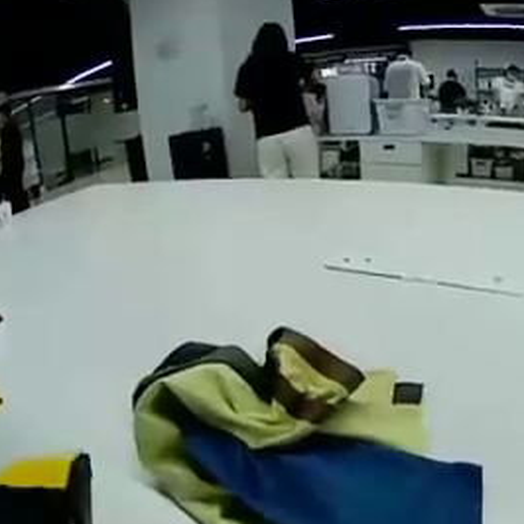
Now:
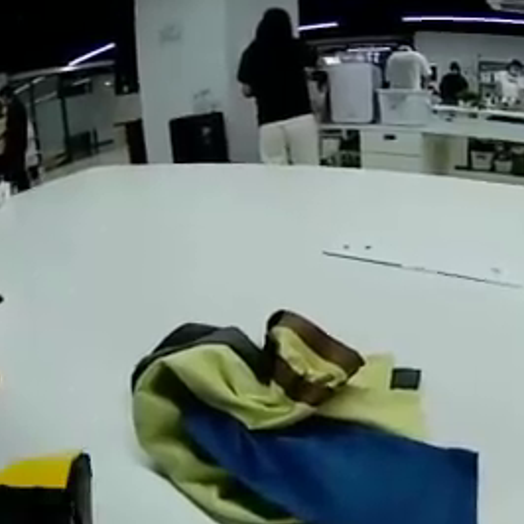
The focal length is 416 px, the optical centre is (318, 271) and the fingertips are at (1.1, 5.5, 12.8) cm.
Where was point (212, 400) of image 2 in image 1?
[212, 420]
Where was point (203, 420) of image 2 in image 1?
[204, 440]
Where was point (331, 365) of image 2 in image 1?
[332, 382]
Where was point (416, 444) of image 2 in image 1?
[419, 459]
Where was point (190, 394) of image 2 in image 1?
[190, 414]
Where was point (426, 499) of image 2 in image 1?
[430, 514]
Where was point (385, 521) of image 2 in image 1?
out of view
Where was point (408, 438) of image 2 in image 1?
[411, 453]
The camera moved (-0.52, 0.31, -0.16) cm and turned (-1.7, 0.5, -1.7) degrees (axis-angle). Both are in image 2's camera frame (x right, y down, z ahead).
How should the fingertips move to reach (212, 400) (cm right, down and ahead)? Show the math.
Match in image 1: (212, 420)
Lens distortion: too large to triangulate
Depth ~ 28.4 cm
Right of the camera ~ -7.7 cm
Down from the camera ~ 9.4 cm
From the fingertips = (right, down, depth) - fingertips = (-7.7, 9.4, 28.4) - (1.1, 5.5, 12.8) = (-8.8, 3.9, 15.6) cm
Between the fingers? no
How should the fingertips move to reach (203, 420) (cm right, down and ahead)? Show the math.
Match in image 1: (204, 440)
Lens distortion: too large to triangulate
Depth ~ 27.2 cm
Right of the camera ~ -8.0 cm
Down from the camera ~ 10.5 cm
From the fingertips = (right, down, depth) - fingertips = (-8.0, 10.5, 27.2) - (1.1, 5.5, 12.8) = (-9.1, 5.0, 14.4) cm
Between the fingers? no
